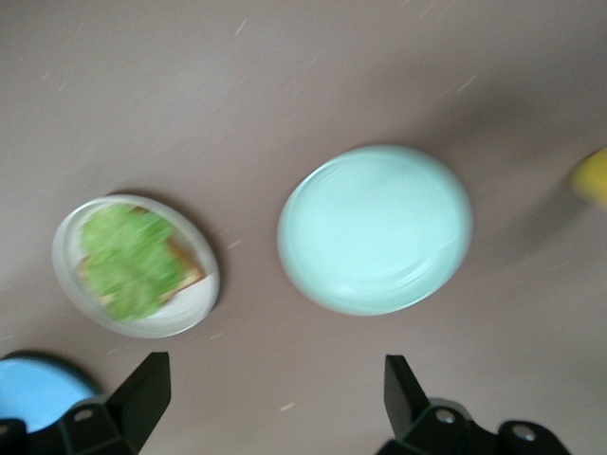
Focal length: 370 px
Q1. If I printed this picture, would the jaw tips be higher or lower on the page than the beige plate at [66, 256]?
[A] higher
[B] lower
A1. B

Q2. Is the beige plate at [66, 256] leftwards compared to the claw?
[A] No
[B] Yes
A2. B

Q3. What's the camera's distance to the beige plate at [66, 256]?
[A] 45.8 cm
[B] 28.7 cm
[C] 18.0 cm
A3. A

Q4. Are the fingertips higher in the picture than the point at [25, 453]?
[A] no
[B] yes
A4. B

